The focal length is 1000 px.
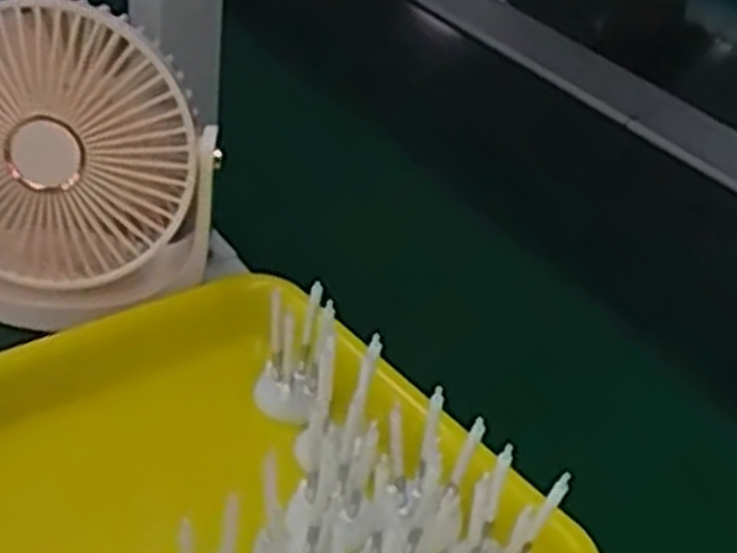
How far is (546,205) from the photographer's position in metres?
0.914

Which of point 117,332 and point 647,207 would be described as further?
point 647,207

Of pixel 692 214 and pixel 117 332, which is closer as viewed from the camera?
pixel 117 332

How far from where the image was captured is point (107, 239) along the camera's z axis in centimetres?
55.2

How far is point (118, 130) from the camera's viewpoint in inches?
20.38

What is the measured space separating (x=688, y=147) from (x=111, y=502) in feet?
2.120

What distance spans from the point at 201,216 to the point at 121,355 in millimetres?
93

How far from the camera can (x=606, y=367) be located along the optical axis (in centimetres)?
102.7

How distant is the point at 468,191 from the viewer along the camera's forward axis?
868 millimetres

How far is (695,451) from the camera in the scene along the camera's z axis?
1.071m

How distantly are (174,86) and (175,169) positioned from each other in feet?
0.137

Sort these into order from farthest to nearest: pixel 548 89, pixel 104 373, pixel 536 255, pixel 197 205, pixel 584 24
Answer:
pixel 584 24 > pixel 536 255 > pixel 548 89 > pixel 197 205 > pixel 104 373

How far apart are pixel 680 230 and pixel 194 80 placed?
59.8 centimetres

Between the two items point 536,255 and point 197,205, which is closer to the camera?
point 197,205

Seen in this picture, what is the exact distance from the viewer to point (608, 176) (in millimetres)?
919

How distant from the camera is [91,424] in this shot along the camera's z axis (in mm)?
477

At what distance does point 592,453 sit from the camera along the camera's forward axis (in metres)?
1.059

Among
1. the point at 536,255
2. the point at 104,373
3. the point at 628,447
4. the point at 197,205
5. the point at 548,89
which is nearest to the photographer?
the point at 104,373

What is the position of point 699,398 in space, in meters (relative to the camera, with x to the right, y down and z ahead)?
(0.348, 0.128, 1.056)

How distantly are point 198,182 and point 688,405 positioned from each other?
71.5 centimetres

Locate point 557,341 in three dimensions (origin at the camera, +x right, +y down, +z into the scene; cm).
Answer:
(18.8, 6.4, 99.7)

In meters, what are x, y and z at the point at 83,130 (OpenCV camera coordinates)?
(-0.150, -0.077, 0.521)

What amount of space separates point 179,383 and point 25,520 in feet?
0.322
